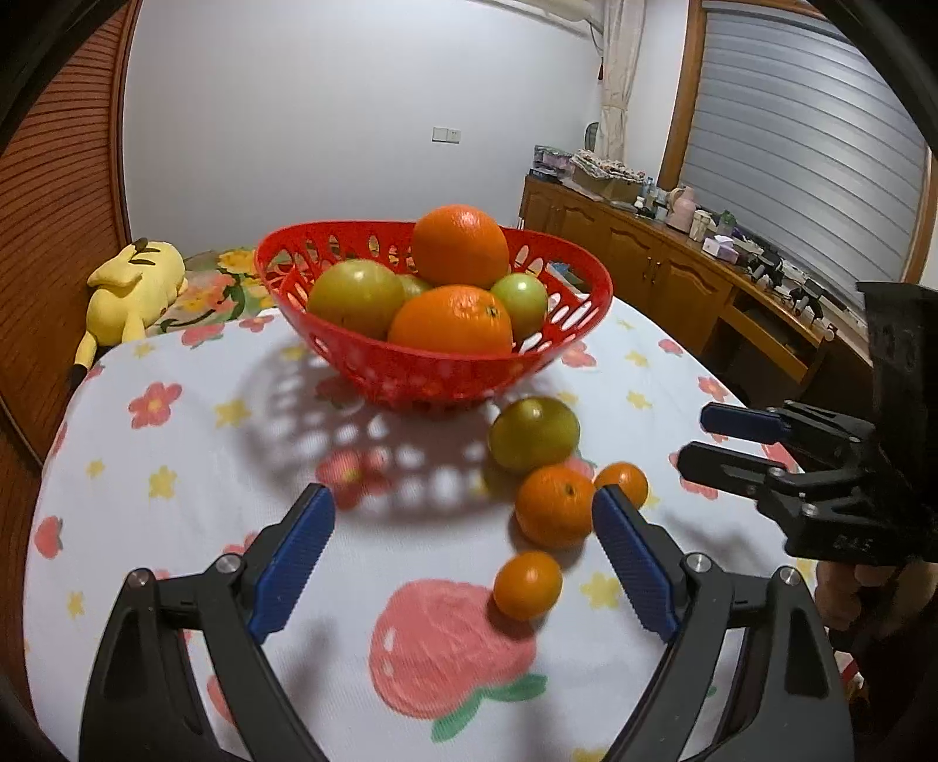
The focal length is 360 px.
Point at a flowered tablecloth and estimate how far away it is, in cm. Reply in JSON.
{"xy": [176, 469], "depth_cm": 17.1}
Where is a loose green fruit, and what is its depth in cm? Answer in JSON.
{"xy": [534, 434], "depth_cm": 19.2}
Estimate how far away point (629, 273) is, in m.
1.501
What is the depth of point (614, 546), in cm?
9.2
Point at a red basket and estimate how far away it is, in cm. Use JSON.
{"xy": [411, 376], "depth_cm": 17.1}
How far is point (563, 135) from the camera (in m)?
1.897
